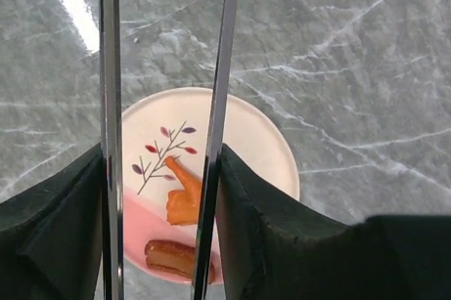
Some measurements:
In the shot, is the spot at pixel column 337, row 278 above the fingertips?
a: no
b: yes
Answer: a
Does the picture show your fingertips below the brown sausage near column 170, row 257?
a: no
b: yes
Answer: a
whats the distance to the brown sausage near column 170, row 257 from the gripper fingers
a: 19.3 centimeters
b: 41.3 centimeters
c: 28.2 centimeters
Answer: c
